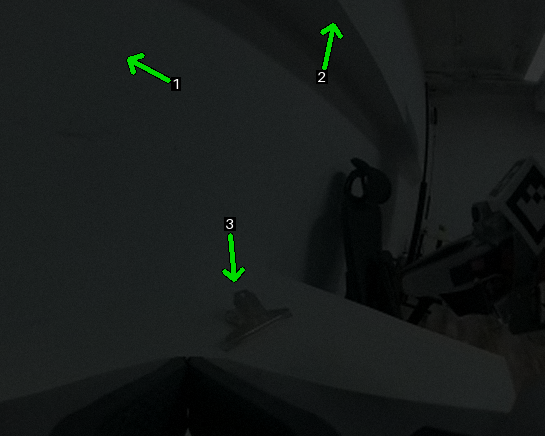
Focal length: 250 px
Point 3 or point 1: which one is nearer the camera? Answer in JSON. {"result": "point 1"}
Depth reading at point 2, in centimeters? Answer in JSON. {"result_cm": 74.4}
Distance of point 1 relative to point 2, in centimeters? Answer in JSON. {"result_cm": 68.8}
